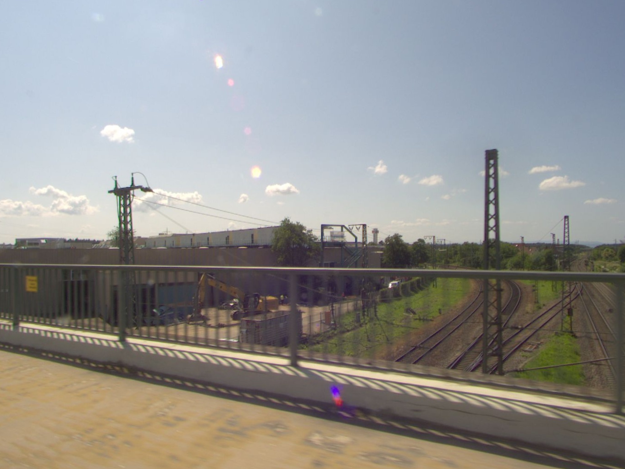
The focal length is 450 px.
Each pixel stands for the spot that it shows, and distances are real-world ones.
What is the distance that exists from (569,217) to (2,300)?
5557 centimetres

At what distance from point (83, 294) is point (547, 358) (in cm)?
4196

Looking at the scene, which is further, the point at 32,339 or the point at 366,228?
the point at 366,228

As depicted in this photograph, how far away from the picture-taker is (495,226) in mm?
15913

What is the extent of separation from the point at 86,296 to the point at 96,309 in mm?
397

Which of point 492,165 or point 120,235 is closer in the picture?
point 492,165

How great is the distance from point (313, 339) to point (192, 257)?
35612 millimetres

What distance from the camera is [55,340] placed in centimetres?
572

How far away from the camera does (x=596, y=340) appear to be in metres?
48.9

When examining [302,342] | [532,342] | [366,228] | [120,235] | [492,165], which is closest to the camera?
[492,165]

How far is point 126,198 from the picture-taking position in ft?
76.9

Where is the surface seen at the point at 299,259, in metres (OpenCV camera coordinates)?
(-2.40, 4.12, 78.16)

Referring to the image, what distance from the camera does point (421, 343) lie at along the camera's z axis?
1798 inches

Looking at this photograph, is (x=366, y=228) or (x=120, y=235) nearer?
(x=120, y=235)

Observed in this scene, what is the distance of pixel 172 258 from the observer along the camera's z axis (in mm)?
72346

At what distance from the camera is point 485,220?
16.0 metres

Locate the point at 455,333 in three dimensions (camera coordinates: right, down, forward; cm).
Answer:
(1613, 1085, 5156)

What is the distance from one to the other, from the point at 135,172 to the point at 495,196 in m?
17.3

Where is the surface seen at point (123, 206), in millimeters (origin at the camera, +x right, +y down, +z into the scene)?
(-10086, -1442, 23562)

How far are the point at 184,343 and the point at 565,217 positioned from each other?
1699 inches

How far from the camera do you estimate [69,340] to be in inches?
220

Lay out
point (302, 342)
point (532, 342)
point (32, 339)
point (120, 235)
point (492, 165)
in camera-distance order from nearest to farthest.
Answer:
point (32, 339)
point (492, 165)
point (120, 235)
point (302, 342)
point (532, 342)

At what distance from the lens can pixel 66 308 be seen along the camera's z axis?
19.6 ft
